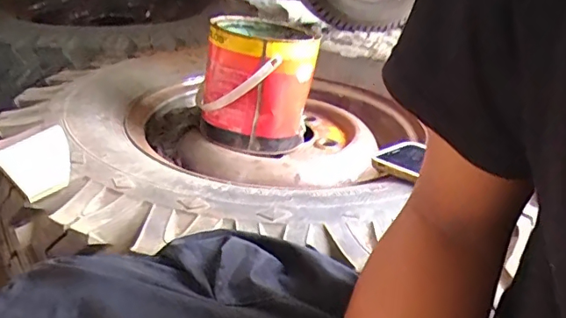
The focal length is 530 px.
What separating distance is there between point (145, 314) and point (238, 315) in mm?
68

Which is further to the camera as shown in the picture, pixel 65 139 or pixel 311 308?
pixel 65 139

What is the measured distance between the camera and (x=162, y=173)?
1.864 feet

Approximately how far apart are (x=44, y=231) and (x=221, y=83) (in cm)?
27.3

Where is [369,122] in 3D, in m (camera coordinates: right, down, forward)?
(0.151, -0.064, 0.915)

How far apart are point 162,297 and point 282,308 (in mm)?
91

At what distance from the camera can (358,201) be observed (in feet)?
1.76

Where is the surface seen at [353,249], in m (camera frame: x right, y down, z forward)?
(0.065, 0.084, 0.489)

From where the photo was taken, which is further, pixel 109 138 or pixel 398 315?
pixel 109 138

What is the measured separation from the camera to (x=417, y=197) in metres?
0.39

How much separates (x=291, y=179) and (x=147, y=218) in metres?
0.22

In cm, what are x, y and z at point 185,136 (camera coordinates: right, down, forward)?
(-13.9, -3.3, 75.4)

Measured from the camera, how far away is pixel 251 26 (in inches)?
29.71

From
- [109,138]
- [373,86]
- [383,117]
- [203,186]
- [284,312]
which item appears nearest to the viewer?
[284,312]

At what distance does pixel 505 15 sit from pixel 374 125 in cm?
58.2

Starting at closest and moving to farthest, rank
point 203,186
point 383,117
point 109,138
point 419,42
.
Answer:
point 419,42 → point 203,186 → point 109,138 → point 383,117

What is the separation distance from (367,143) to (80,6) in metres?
0.80

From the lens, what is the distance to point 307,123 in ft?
2.73

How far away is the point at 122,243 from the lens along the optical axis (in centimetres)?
50.2

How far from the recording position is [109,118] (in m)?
0.71

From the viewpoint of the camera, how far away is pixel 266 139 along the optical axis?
69.8 cm

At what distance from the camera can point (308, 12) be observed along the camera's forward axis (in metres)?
2.21

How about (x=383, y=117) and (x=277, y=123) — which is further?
(x=383, y=117)
